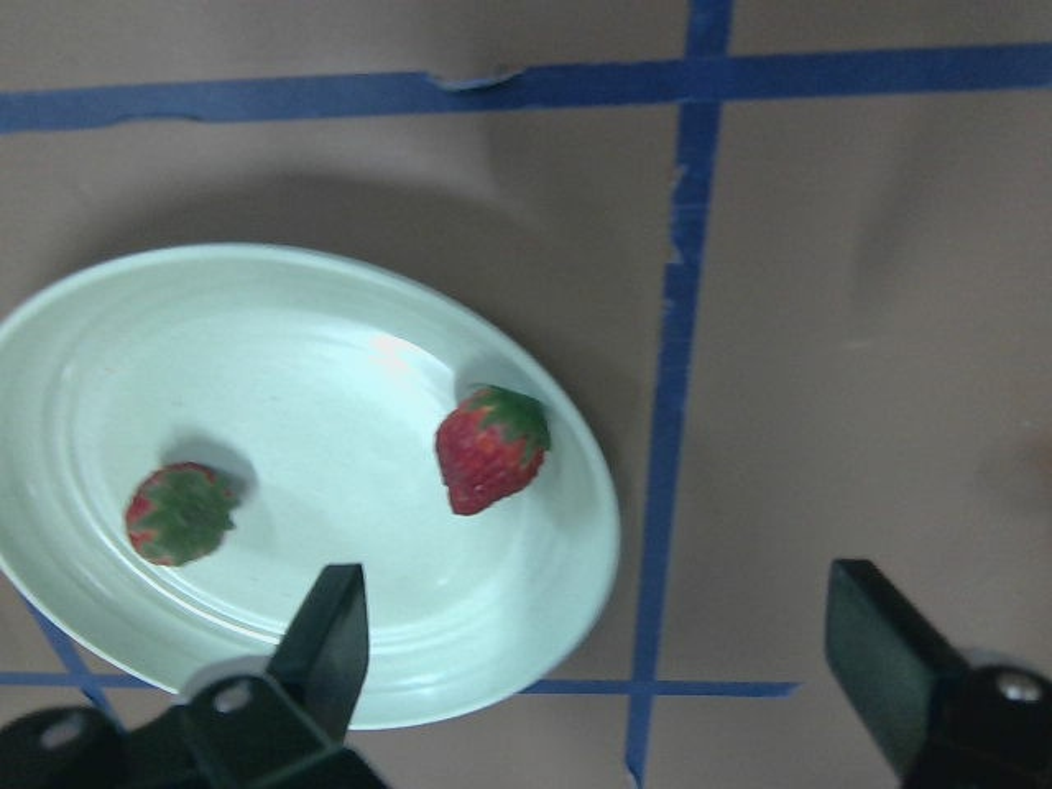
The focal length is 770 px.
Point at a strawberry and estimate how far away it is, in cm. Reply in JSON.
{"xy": [490, 444], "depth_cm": 20.9}
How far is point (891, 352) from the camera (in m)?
0.216
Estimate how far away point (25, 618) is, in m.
0.304
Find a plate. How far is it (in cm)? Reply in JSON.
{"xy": [304, 370], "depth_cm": 21.9}
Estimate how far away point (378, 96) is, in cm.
18.1
